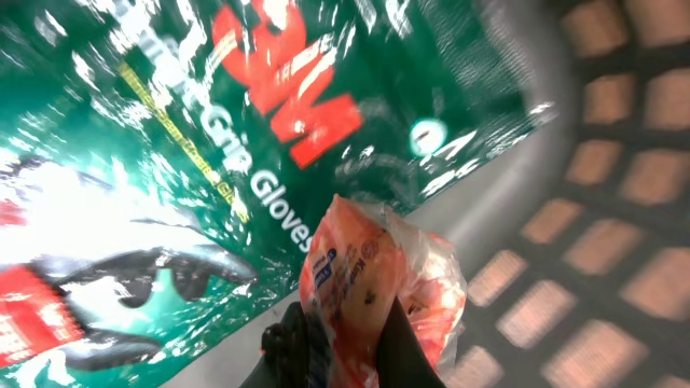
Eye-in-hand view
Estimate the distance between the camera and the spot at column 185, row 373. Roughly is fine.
The spot at column 185, row 373 sits about 156 mm away.

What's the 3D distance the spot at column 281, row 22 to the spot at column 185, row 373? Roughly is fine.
Straight line: 152 mm.

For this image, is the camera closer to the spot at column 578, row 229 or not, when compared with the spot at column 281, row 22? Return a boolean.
False

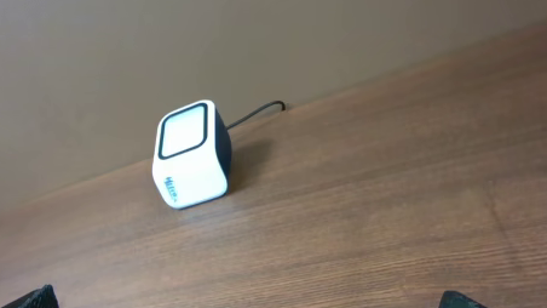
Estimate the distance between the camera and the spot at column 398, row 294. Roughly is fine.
The spot at column 398, row 294 sits about 278 mm away.

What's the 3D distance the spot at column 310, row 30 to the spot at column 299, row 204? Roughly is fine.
Straight line: 268 mm.

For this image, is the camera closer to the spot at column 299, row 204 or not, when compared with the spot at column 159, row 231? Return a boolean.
True

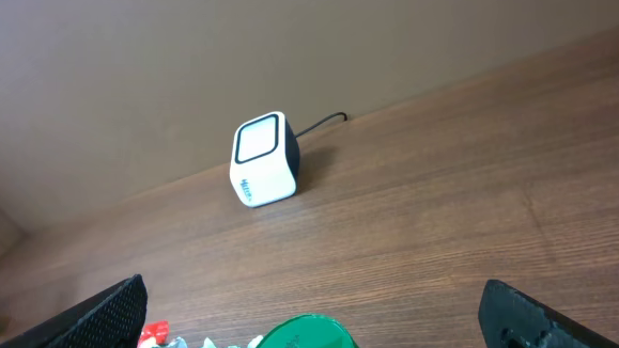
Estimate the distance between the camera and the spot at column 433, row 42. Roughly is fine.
The spot at column 433, row 42 sits about 521 mm away.

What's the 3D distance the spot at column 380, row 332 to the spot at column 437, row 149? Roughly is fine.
Straight line: 244 mm.

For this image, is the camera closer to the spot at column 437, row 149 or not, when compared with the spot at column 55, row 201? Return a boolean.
True

